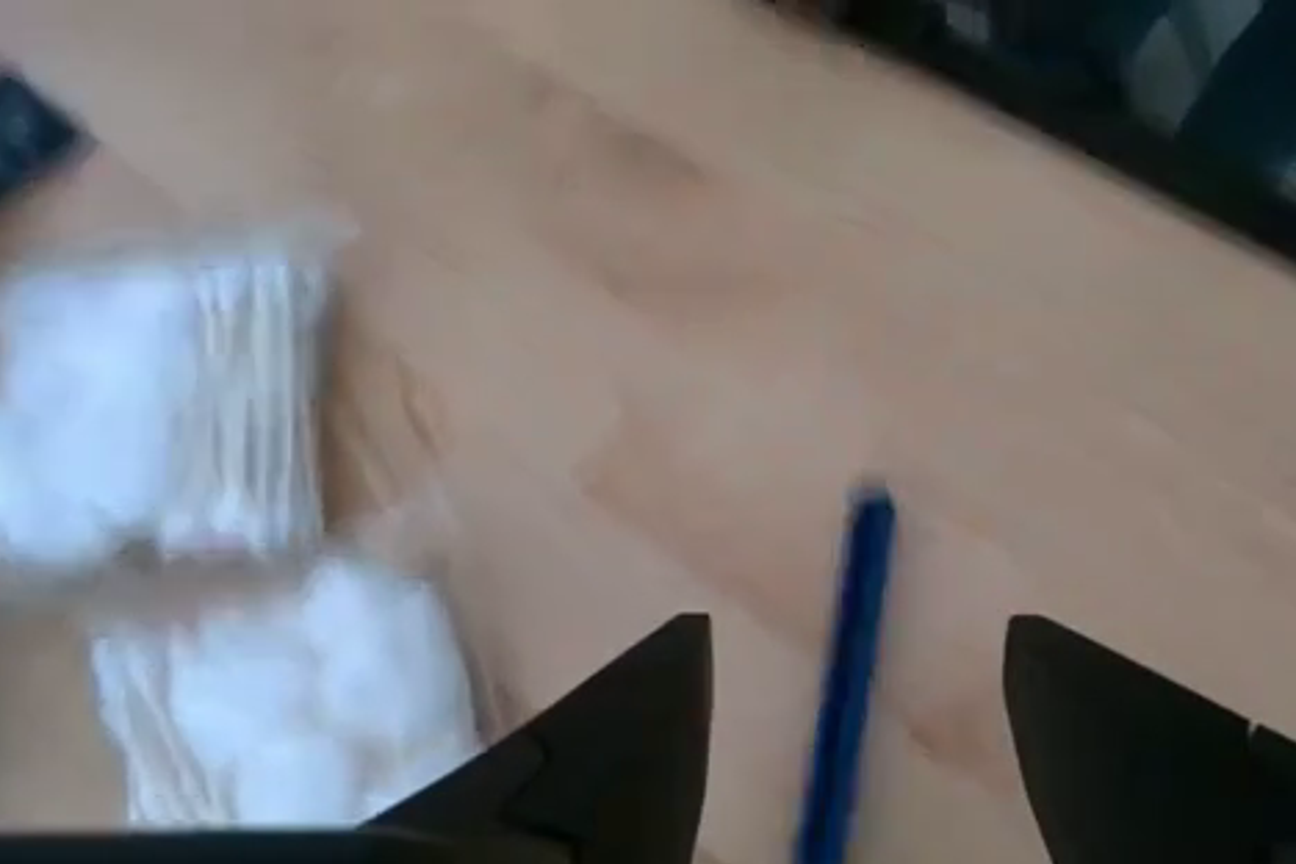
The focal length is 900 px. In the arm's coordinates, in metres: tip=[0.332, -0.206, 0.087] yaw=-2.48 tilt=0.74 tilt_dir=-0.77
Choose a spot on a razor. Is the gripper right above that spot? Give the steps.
Razor: pixel (834, 704)
Where the gripper would land: (885, 752)
Gap right in the image ≈ -0.010 m
Gap up in the image ≈ 0.009 m
Image right, in the arm's axes = (cos(yaw), sin(yaw)) = (cos(-2.48), sin(-2.48)) = (-0.789, -0.614)
Image up, in the arm's axes = (-sin(yaw), cos(yaw)) = (0.614, -0.789)
Move = gap right × image right + gap up × image up = -0.010 × (-0.789, -0.614) + 0.009 × (0.614, -0.789) = (0.013, -0.001) m
Target = tip + move = (0.332, -0.206) + (0.013, -0.001) = (0.345, -0.207) m
Length of the move = √(0.013² + (-0.001)²) = 0.013 m
Lined up (within 0.02 m)? 0.013 < 0.02, so yes
